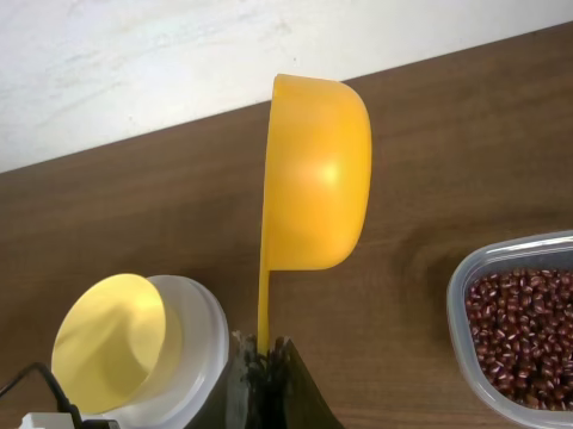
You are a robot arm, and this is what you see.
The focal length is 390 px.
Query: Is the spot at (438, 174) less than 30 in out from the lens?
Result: yes
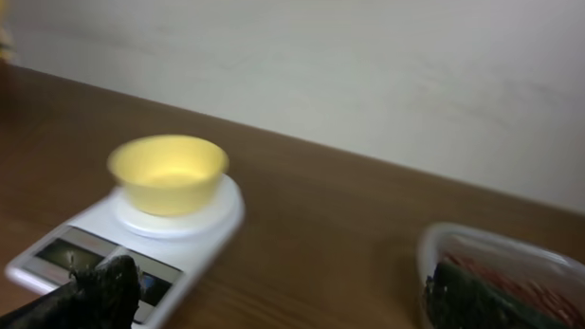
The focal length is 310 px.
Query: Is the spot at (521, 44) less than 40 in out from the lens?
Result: yes
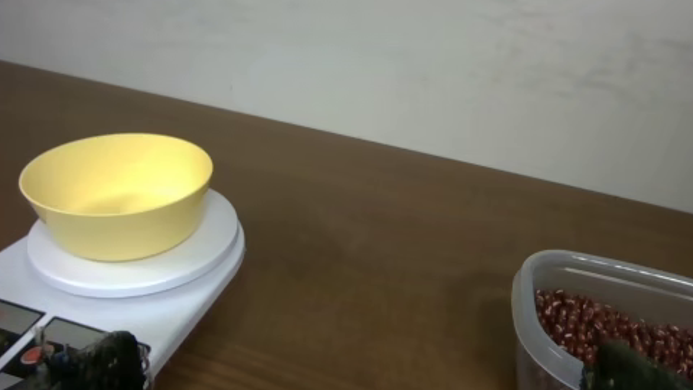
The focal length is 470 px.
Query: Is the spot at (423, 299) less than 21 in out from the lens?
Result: yes
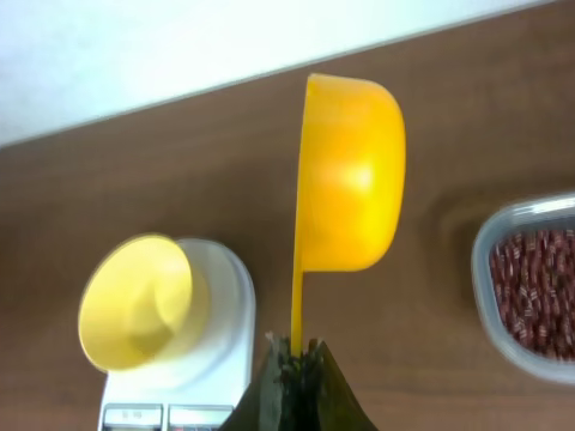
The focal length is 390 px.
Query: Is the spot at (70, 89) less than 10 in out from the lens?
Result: no
